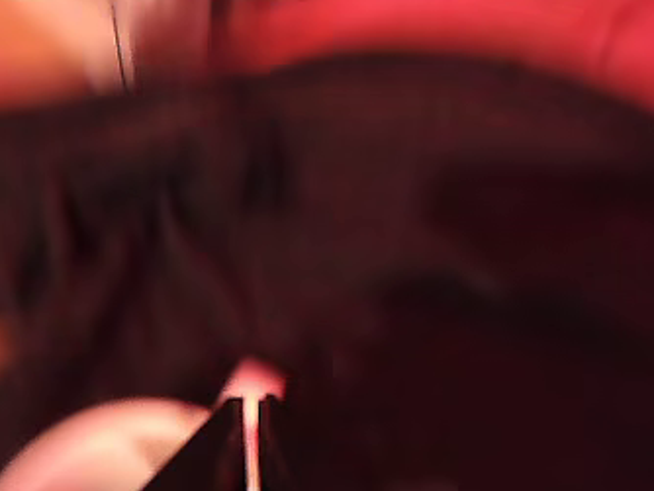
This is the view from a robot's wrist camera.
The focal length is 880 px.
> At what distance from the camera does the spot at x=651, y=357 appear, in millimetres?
338
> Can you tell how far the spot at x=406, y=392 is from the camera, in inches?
12.6
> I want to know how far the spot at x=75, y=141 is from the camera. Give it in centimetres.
31.2
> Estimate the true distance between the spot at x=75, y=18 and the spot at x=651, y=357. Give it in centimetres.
25.4
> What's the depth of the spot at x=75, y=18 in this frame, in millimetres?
348
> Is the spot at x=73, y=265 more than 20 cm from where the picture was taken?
yep
